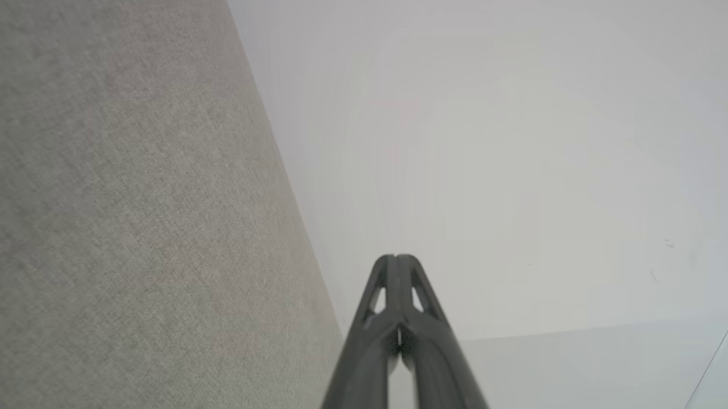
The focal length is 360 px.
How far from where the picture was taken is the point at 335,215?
60.4 centimetres

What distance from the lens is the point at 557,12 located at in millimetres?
423

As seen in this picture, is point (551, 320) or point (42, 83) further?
point (551, 320)

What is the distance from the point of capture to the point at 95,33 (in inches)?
7.04

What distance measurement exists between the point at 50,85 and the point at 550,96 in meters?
0.51

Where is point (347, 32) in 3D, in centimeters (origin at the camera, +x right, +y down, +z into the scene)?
(-2.2, -23.0, 48.3)

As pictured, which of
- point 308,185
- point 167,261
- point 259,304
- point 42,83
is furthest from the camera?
point 308,185

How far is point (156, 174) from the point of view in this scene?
206mm

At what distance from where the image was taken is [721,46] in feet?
1.27

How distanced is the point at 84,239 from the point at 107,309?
0.03 meters

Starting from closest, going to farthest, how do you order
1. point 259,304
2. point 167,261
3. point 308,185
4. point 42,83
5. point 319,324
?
point 42,83 → point 167,261 → point 259,304 → point 319,324 → point 308,185

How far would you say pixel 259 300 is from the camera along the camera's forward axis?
0.29 metres

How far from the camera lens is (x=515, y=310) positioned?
647mm

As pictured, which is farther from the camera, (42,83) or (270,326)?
(270,326)

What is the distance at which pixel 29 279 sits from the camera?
14.1 cm

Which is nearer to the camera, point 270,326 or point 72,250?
point 72,250

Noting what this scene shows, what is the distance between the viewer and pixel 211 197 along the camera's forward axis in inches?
9.73

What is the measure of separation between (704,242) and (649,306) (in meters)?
0.15

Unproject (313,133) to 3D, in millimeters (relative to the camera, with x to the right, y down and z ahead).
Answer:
(-75, -108, 550)

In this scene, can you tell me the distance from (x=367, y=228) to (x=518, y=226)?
0.25m

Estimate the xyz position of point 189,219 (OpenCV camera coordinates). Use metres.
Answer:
(-0.105, 0.009, 0.225)

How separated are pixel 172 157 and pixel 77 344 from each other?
107mm

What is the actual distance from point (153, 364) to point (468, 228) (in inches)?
19.03
